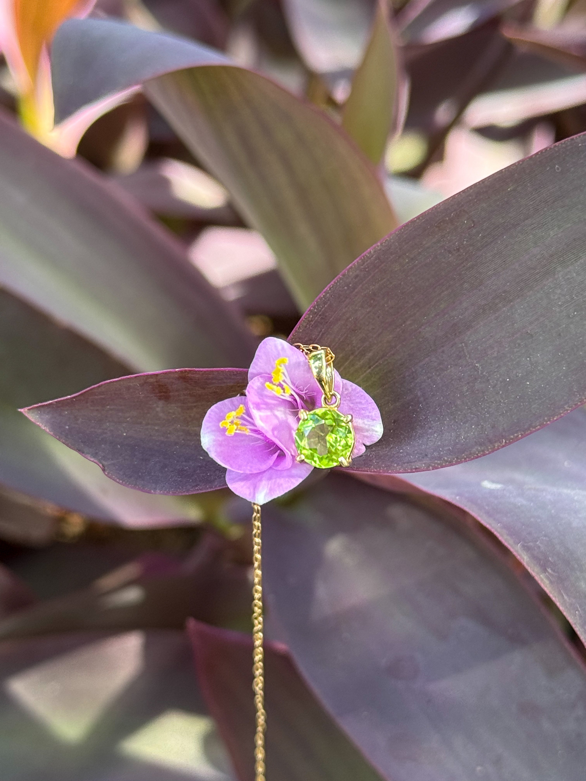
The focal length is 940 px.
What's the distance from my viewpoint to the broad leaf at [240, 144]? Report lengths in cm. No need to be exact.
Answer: 16 centimeters
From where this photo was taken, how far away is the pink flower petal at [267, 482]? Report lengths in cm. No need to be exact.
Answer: 12 centimeters
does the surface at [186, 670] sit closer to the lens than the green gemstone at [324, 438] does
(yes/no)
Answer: no
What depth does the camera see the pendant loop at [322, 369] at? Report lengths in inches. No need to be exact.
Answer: 5 inches
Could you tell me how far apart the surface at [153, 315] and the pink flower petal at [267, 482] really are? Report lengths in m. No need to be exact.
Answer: 0.06 meters
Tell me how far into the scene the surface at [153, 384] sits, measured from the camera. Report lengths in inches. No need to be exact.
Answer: 5 inches
